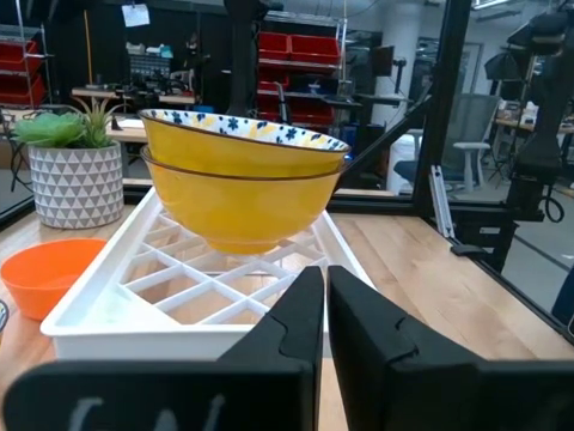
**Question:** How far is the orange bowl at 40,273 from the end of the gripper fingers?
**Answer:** 43.1 cm

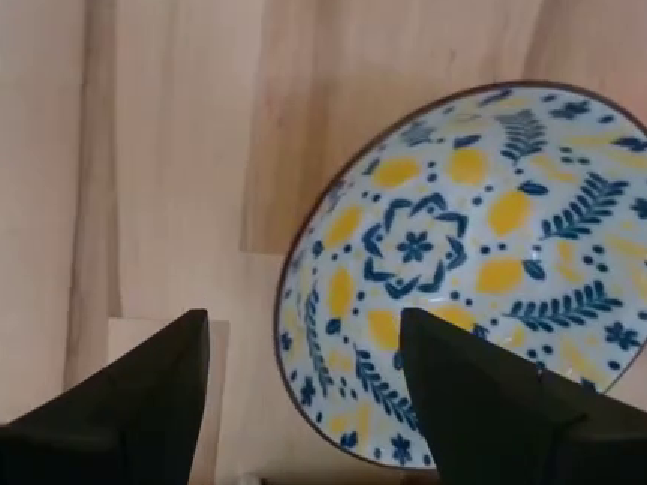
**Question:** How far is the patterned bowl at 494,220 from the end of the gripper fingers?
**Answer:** 9.9 cm

